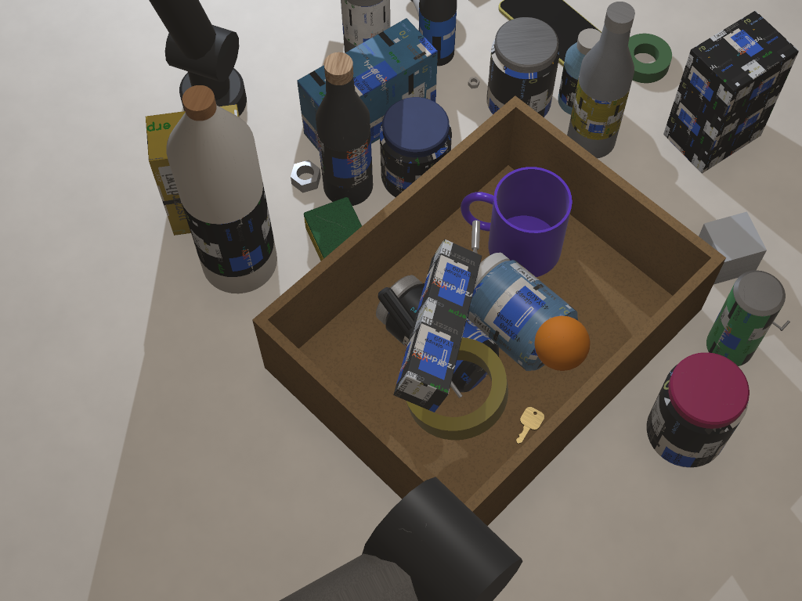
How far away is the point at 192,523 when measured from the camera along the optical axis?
125.5 centimetres

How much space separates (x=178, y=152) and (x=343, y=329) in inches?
11.76

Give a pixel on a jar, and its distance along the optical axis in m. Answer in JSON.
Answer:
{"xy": [514, 307], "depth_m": 1.275}

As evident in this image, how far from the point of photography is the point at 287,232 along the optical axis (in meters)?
1.42

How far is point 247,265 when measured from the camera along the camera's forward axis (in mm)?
1330

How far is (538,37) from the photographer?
140.0cm

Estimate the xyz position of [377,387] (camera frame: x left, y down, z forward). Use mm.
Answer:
(25, 96, 1322)

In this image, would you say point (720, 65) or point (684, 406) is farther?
point (720, 65)

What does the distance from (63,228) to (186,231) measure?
14.8 centimetres

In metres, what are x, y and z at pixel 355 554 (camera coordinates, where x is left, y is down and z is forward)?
(0.047, 0.263, 1.239)

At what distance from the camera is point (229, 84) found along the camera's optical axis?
4.837 feet

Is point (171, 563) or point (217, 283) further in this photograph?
point (217, 283)

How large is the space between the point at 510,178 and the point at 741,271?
291mm

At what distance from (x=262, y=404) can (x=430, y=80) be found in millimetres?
443

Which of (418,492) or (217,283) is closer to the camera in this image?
(418,492)

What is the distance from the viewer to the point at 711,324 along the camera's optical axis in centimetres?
135.9

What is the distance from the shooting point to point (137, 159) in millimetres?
1467

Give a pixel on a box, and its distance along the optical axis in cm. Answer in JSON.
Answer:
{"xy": [729, 91], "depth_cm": 131.5}

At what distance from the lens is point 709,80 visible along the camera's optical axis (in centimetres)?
133.5
